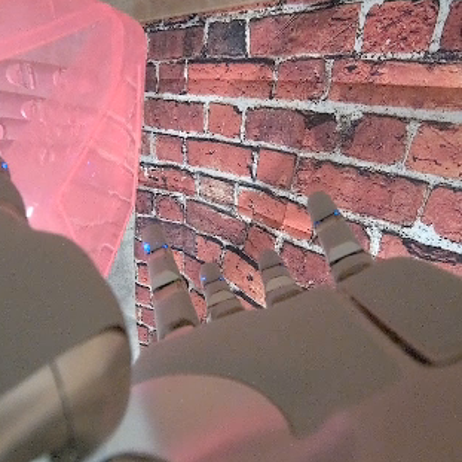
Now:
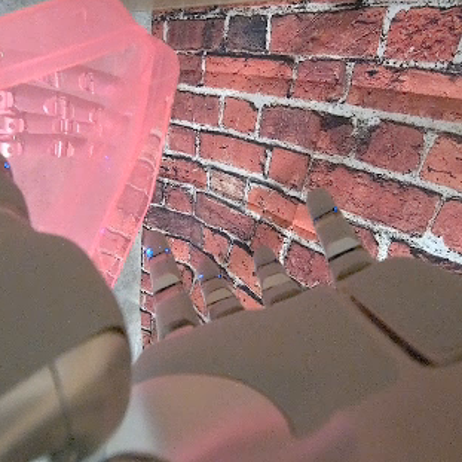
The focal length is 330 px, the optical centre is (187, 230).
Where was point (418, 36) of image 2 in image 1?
[393, 28]
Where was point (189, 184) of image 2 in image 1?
[178, 193]
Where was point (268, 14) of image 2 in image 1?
[245, 18]
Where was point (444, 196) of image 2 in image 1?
[431, 184]
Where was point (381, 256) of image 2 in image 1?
[373, 249]
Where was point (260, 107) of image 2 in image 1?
[244, 110]
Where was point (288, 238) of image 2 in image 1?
[280, 238]
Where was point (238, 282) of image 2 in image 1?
[233, 288]
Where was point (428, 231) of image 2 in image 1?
[418, 220]
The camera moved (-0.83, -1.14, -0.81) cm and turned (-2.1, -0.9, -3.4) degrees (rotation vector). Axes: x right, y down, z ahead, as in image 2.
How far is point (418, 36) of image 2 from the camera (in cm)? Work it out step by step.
In image 1: (393, 28)
Lens distortion: small, but non-square pixels can throw off triangulation
Depth ~ 43.3 cm
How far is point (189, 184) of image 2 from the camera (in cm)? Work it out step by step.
In image 1: (178, 193)
Lens distortion: small
Without the rotation = (178, 193) rotated by (2.1, 0.9, 3.4) degrees = (186, 180)
Disparity in y = 180 - 184 = -4 px, too small to triangulate
Depth ~ 81.7 cm
